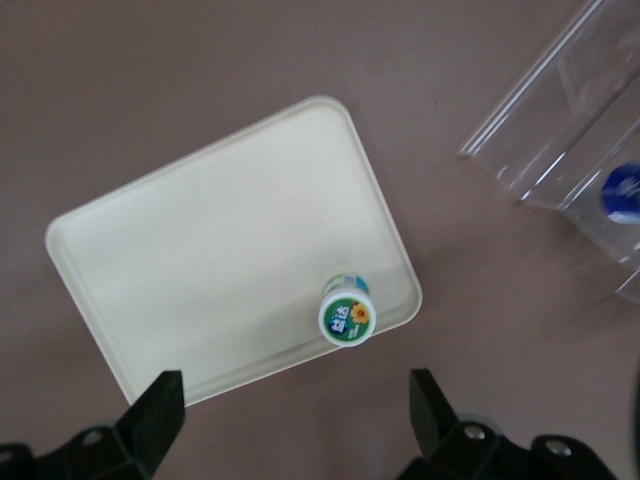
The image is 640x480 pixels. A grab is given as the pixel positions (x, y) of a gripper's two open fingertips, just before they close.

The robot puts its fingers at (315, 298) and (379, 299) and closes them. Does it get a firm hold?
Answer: Yes

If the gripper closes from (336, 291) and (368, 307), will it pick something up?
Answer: No

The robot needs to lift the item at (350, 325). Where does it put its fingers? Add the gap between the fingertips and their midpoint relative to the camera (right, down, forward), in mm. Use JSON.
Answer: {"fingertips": [[310, 309], [384, 309]], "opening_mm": 74, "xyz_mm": [23, 70, 391]}

